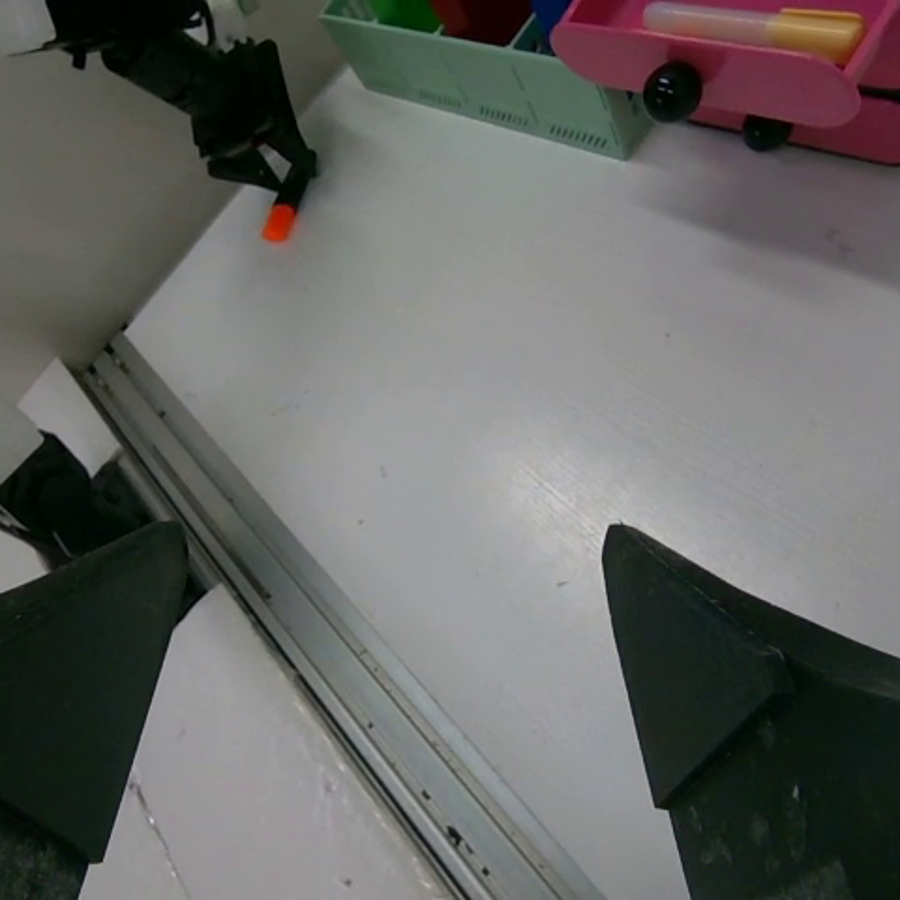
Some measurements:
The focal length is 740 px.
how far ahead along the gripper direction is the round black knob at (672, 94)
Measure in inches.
11.8 in
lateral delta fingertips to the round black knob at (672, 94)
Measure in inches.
right by 5.3 in
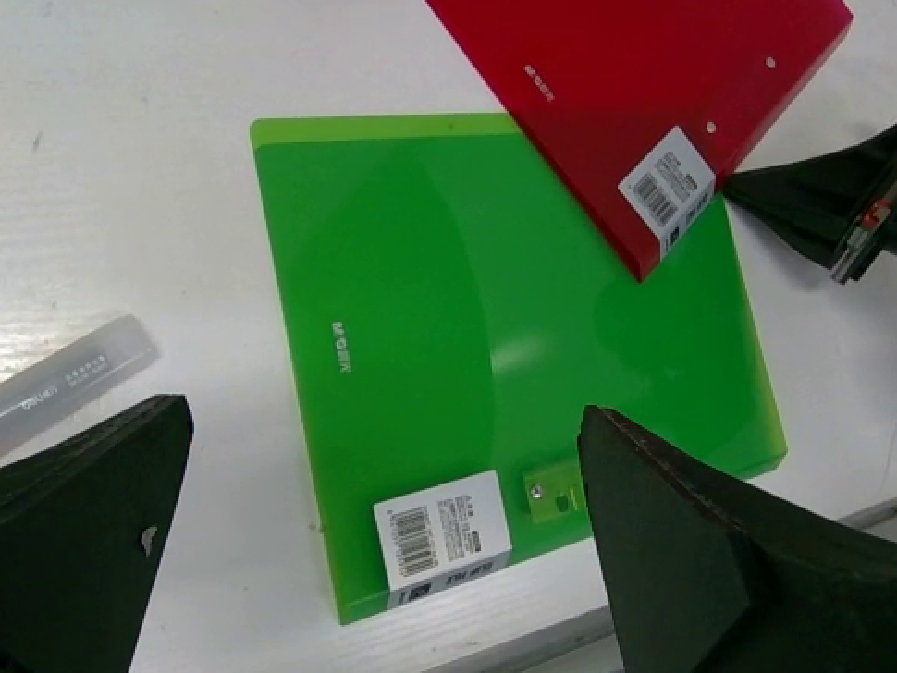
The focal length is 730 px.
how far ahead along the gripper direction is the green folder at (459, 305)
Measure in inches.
6.9 in
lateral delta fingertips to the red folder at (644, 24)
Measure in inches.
right by 6.1 in
